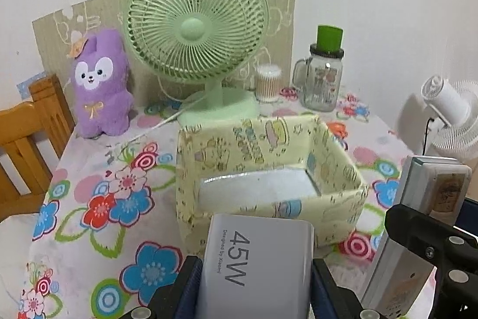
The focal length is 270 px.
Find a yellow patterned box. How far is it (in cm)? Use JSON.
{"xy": [341, 159], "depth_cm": 30.9}
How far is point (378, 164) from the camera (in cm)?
44.7
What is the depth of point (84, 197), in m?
0.39
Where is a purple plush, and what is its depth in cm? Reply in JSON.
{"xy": [101, 84], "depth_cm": 43.6}
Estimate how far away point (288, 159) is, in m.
0.40
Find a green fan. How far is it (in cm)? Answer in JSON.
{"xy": [202, 32], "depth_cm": 32.1}
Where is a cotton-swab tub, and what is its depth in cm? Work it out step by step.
Pixel: (268, 82)
Endpoints: (254, 83), (282, 83)
Apparent size = 282 - 254 = 28 px
Real size ≈ 6.0 cm
Distance from the camera = focal length × real size / apparent size = 270 × 6.0 / 28 = 57.9 cm
